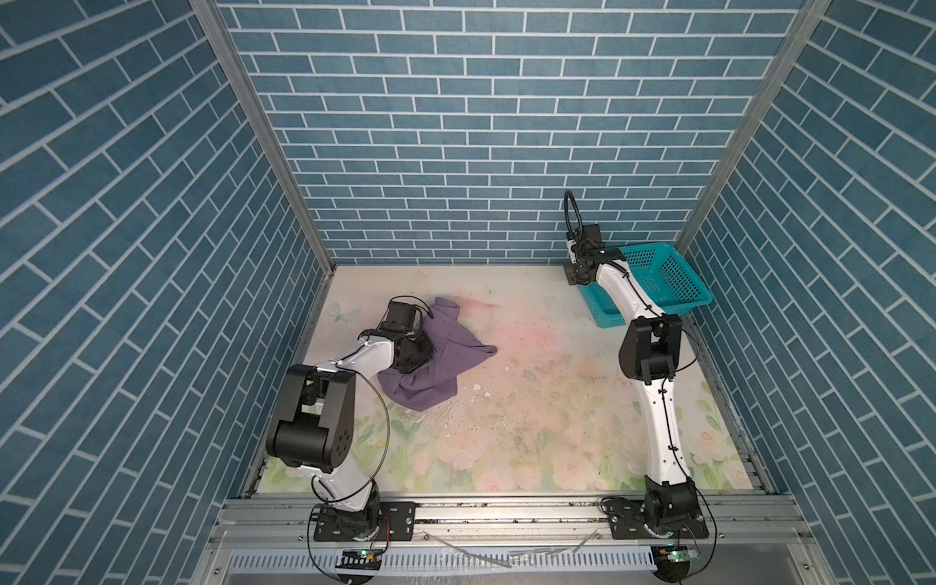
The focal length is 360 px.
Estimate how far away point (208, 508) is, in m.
0.73
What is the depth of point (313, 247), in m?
1.18
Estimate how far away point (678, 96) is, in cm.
85.1
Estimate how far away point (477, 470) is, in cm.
82.2
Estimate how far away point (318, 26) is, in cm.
74.4
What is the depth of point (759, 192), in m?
0.88
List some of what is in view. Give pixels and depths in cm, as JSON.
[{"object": "white slotted cable duct", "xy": [520, 560], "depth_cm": 71.5}, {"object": "aluminium front rail", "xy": [786, 520], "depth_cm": 77.4}]
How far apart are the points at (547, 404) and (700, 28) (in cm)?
90.3
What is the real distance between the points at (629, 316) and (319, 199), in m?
0.92
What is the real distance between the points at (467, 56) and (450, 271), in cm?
63.8
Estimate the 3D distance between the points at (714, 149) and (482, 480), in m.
1.03
